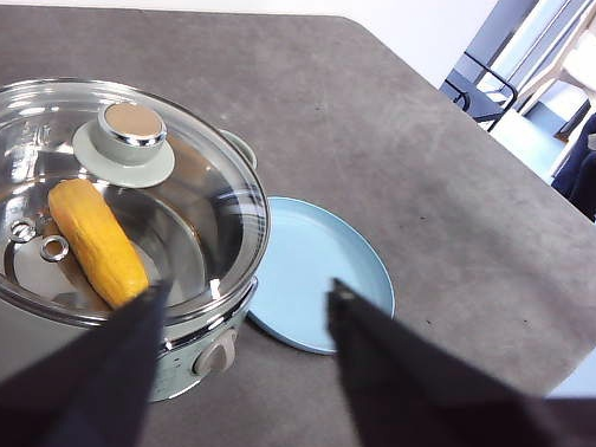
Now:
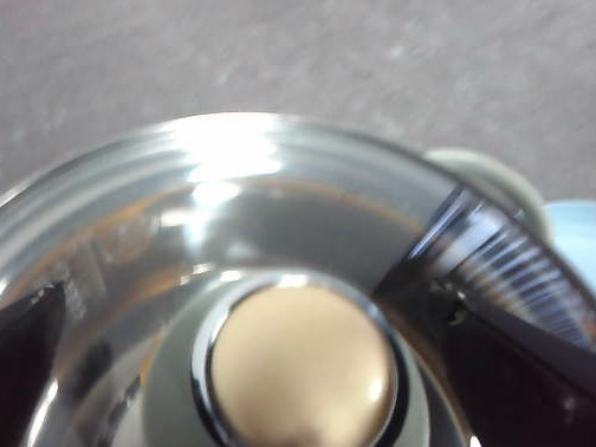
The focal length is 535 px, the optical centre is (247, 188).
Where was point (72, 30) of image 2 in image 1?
[19, 54]
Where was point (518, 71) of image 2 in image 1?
[291, 142]
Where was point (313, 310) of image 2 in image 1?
[140, 116]
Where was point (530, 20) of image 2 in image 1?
[306, 119]
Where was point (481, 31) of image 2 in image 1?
[277, 118]
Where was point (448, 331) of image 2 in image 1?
on the gripper
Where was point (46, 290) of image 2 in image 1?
on the gripper
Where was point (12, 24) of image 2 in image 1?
out of view
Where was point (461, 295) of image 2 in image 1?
on the gripper
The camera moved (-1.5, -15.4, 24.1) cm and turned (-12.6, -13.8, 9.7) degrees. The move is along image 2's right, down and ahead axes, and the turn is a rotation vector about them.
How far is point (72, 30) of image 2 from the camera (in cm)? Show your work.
Match in image 1: (19, 54)
Lens distortion: small
Without the rotation = (19, 54) rotated by (12.6, 13.8, -9.7) degrees = (120, -33)
Disparity in y = -33 - 30 = -63 px
Pixels from centre = -33 - 188 = -221 px
Depth = (focal length * move down - pixels from centre * move ahead) / disparity = (535 * (-15.4) - (-221) * 24.1) / (-63) = (-8239 - (-5326.1)) / (-63) = -2912.9 / (-63) = 46.2 cm
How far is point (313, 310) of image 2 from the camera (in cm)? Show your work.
Match in image 1: (140, 116)
Lens distortion: small
Without the rotation = (140, 116) rotated by (12.6, 13.8, -9.7) degrees = (247, 3)
Disparity in y = 3 - 310 = -307 px
Pixels from centre = 3 - 188 = -185 px
Depth = (focal length * move down - pixels from centre * move ahead) / disparity = (535 * (-15.4) - (-185) * 24.1) / (-307) = (-8239 - (-4458.5)) / (-307) = -3780.5 / (-307) = 12.3 cm
